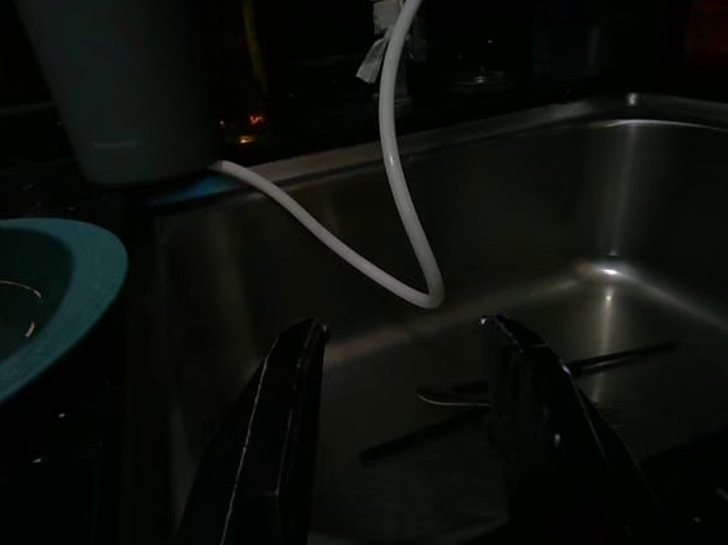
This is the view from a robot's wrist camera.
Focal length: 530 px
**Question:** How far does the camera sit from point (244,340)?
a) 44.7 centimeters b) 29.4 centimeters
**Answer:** a)

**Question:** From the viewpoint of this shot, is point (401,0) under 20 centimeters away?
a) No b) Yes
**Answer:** a)

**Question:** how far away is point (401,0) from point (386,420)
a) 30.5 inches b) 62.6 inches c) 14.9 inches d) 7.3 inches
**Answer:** c)

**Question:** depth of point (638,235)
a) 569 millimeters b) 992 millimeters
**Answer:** a)

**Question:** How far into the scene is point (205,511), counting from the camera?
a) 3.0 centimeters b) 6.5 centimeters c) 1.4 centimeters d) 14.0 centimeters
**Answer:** b)

